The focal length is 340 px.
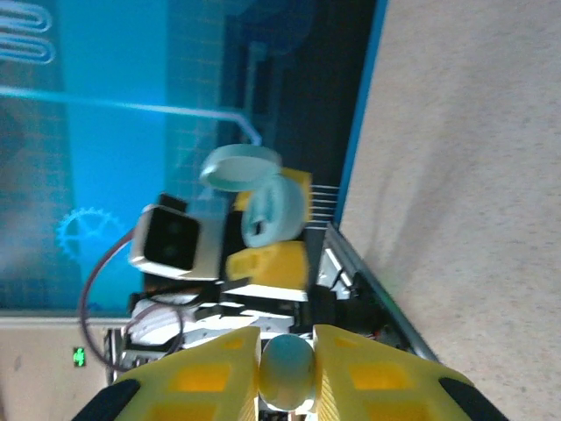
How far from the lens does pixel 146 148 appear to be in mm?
738

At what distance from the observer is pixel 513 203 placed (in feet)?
1.12

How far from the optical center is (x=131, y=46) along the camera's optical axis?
0.66 meters

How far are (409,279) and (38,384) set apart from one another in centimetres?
415.5

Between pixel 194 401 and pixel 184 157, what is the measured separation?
0.75 metres

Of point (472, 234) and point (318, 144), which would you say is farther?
point (318, 144)

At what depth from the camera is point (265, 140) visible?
0.77 m

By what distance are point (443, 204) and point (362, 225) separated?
0.24 metres

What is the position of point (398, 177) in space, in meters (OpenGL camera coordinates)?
(0.191, 0.060, -0.562)

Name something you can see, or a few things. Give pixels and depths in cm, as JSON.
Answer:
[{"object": "light blue earbud", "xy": [287, 373], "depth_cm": 8.3}]

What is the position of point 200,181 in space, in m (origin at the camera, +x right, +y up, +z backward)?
(-0.186, 0.075, -0.784)

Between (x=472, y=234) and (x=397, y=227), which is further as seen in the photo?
(x=397, y=227)

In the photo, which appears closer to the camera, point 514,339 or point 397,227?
point 514,339

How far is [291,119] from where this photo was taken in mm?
766

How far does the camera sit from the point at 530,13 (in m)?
0.34

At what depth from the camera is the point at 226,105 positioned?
2.403 ft

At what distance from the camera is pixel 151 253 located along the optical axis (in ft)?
0.77

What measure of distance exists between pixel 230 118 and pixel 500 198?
21.63 inches
